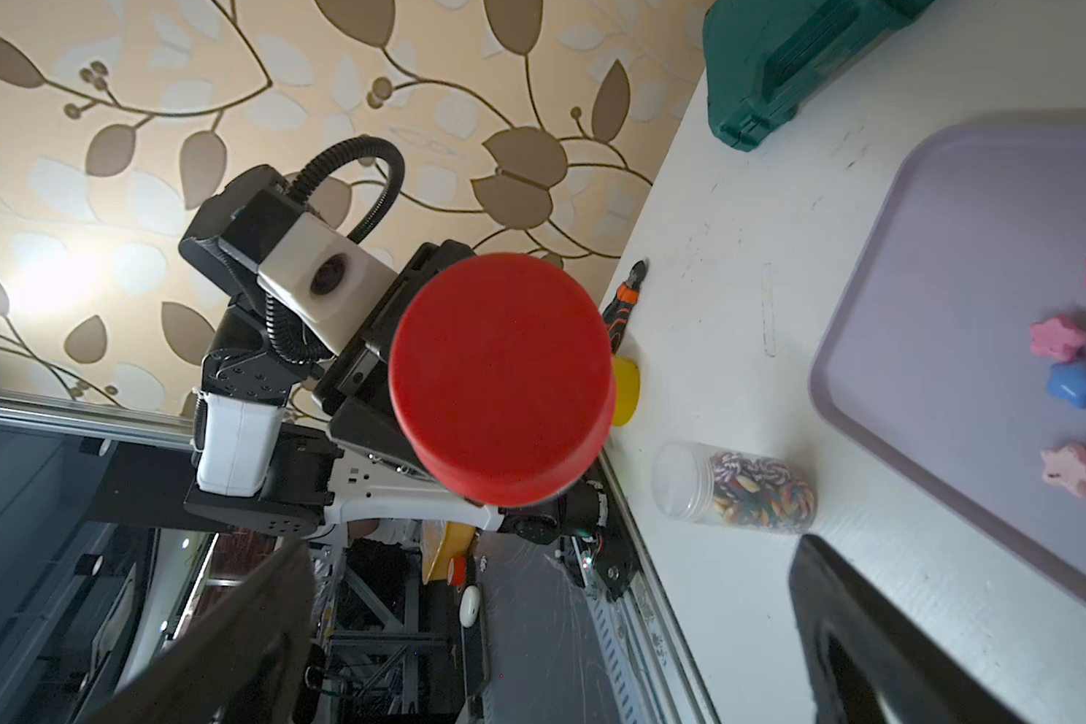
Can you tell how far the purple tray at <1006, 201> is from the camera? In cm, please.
The camera is 31.1 cm from the purple tray at <1006, 201>.
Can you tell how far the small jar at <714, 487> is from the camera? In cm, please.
The camera is 35.3 cm from the small jar at <714, 487>.
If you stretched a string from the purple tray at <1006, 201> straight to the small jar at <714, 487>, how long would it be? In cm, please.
Best guess: 25.5 cm.
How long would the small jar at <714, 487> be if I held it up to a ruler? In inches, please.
Maybe 4.9 in.
